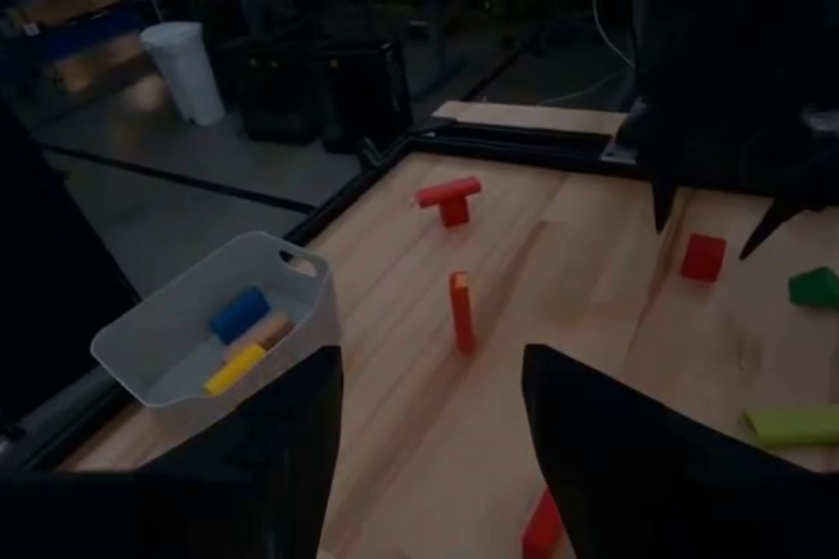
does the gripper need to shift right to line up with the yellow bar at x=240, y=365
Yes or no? no
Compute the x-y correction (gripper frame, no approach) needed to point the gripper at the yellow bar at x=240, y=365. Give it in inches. left 6 in; down 7 in
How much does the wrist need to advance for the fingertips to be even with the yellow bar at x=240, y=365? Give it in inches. 12 in
